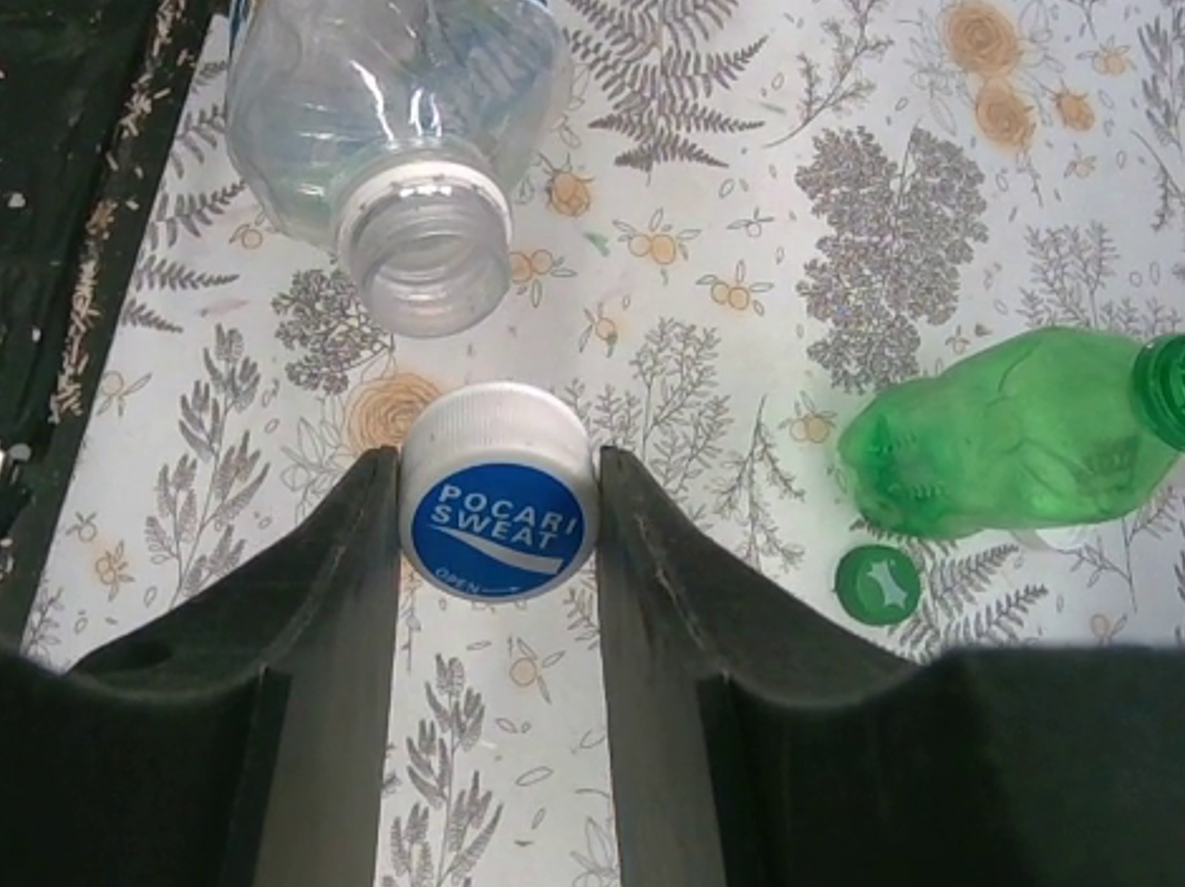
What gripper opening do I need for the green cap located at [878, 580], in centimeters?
My estimate is 3 centimeters.

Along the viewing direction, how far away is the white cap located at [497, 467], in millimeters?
Depth: 131 millimeters.

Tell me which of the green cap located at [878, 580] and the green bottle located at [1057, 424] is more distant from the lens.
Probably the green cap.

